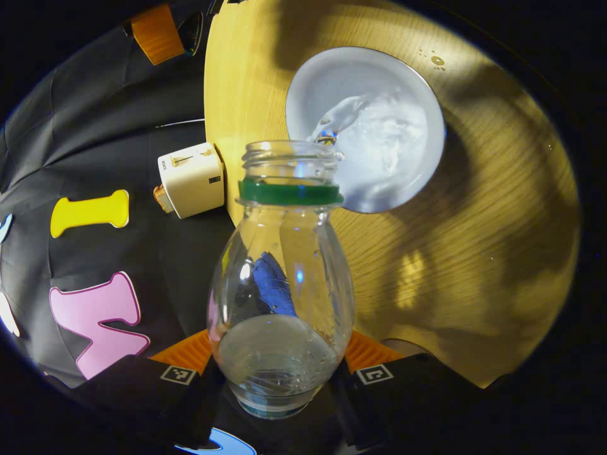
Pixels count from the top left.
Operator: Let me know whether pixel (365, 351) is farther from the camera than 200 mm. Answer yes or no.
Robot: No
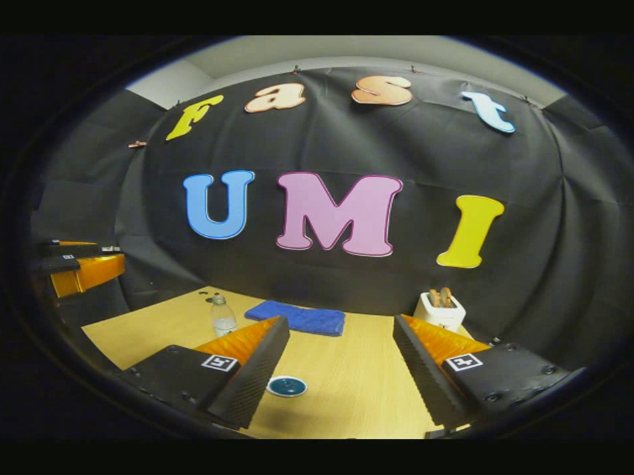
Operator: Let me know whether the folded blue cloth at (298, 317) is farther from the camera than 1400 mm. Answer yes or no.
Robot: No
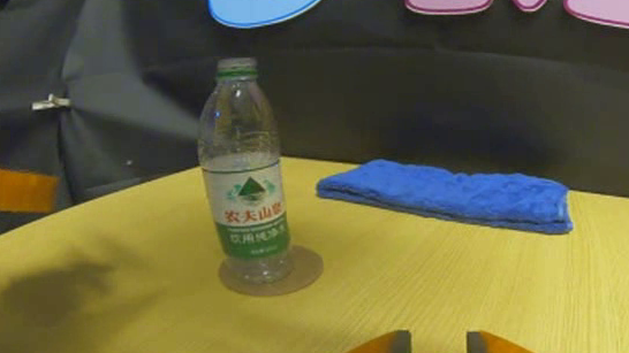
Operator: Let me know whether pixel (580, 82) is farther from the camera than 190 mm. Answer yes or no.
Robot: Yes
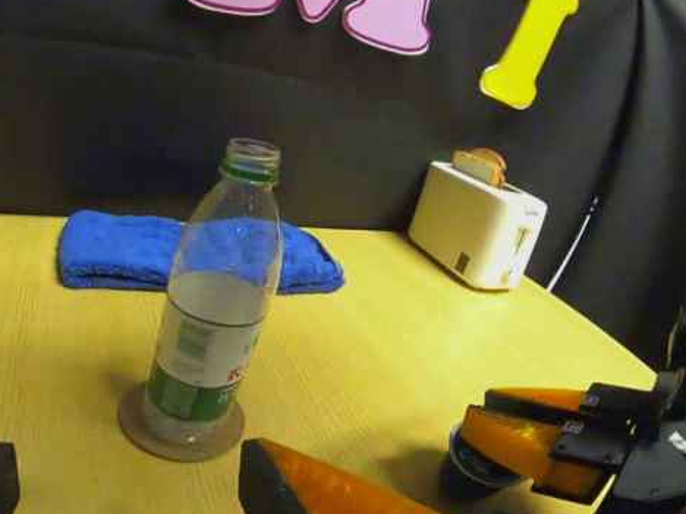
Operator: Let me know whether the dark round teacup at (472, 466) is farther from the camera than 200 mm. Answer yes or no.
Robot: Yes
